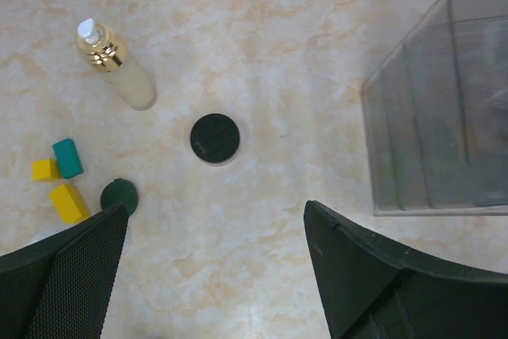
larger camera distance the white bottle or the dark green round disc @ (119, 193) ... dark green round disc
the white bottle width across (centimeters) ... 3.8
